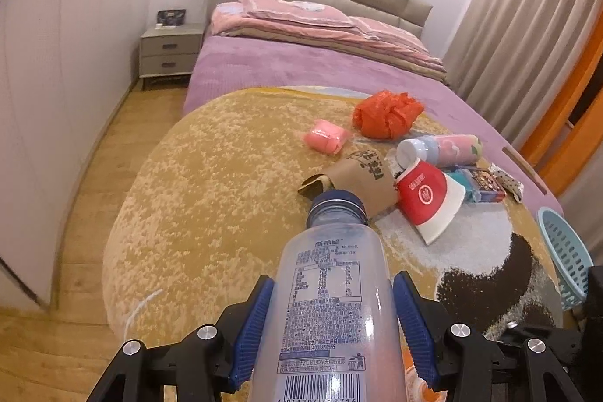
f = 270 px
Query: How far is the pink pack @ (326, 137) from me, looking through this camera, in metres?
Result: 0.30 metres.
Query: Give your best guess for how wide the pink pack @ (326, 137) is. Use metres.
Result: 0.04 metres.
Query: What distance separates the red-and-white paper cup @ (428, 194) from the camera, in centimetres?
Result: 27 centimetres.
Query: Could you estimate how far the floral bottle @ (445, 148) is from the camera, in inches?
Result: 13 inches.
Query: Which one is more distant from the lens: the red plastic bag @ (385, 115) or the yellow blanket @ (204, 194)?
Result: The red plastic bag.
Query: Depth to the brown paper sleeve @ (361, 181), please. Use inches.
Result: 9 inches.
